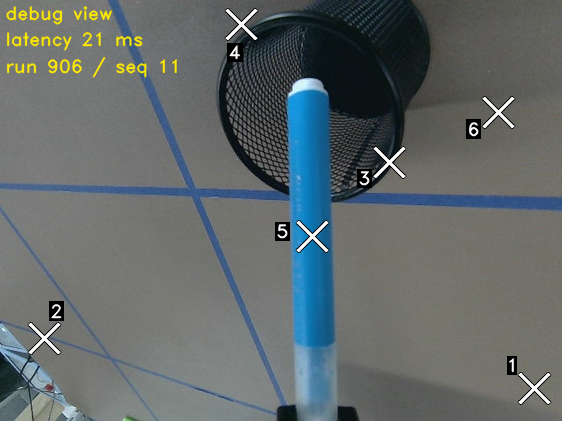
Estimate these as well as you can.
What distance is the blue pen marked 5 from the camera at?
Approx. 5 in
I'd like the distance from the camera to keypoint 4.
Approx. 11 in
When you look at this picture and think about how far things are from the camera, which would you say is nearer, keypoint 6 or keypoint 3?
Keypoint 3
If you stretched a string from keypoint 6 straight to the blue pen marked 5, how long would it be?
Approx. 7 in
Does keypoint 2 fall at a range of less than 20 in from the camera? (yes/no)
No
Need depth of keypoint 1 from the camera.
Approx. 14 in
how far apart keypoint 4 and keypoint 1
Approx. 16 in
